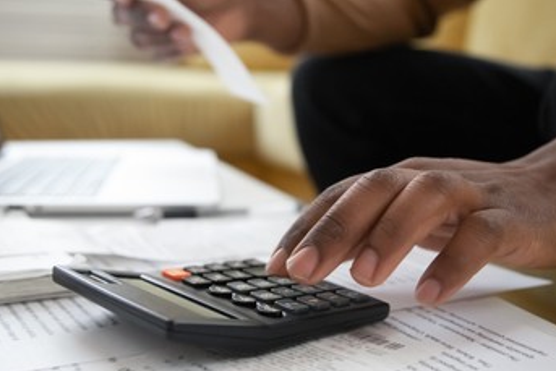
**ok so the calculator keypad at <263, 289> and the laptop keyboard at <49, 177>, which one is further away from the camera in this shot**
laptop keyboard

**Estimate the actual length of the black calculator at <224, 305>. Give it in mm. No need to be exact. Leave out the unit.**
181

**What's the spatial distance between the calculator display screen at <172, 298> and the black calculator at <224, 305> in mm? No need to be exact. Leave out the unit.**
29

